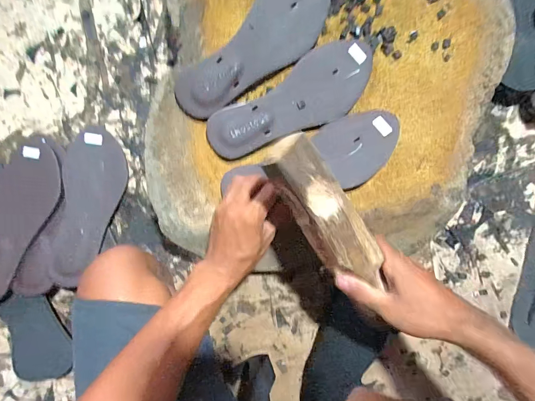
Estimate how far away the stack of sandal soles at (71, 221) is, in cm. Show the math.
Endpoints: (103, 127), (40, 294)
Physical size ~ 27.7 cm
Apparent size = sqrt((103 - 40)**2 + (294 - 127)**2) = 178 px
Focal length ~ 320 px
Distance = focal length * physical size / apparent size = 320 * 27.7 / 178 = 49.8 cm
